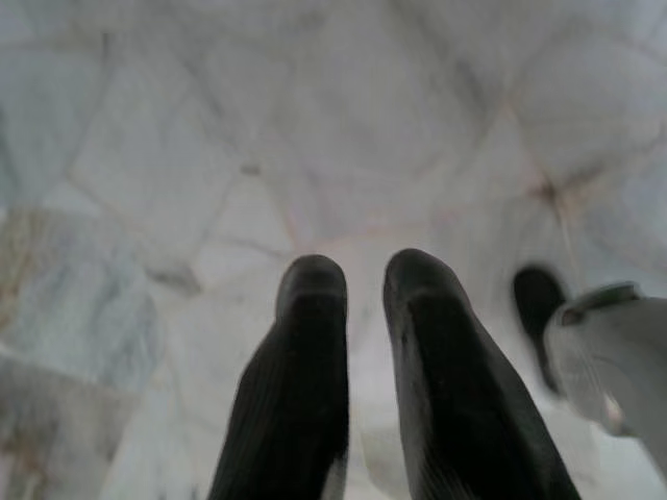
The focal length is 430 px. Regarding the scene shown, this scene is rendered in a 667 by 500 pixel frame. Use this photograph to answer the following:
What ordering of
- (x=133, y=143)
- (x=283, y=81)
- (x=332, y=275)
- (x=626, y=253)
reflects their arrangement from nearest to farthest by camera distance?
(x=332, y=275) < (x=626, y=253) < (x=283, y=81) < (x=133, y=143)

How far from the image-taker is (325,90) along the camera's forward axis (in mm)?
670

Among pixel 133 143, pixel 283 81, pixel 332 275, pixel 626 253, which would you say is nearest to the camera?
pixel 332 275

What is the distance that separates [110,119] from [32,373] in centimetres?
54.2

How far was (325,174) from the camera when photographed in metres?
0.673

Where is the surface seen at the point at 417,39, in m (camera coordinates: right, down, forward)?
(0.125, -0.322, 0.638)

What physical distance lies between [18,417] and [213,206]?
2.066ft

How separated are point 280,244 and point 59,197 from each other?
0.499 metres

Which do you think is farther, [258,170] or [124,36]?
[124,36]

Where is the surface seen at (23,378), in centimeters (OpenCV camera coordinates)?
(-64.4, 26.8, 85.9)

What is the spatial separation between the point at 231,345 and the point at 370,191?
0.355 m

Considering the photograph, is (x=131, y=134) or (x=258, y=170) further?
(x=131, y=134)

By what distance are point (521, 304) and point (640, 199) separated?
0.716ft

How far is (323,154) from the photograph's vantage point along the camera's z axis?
2.208 feet

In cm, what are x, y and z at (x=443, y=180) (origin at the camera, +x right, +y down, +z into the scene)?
(16.3, -10.3, 63.4)

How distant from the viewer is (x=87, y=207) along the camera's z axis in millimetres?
825

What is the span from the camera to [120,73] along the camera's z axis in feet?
2.692

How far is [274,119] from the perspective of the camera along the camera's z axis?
0.695 m

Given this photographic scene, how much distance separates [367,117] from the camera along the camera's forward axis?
655 mm

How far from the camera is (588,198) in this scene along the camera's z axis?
0.592 m

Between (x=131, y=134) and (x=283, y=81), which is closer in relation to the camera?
(x=283, y=81)

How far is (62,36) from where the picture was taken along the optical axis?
849 mm

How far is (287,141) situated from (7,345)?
28.76 inches
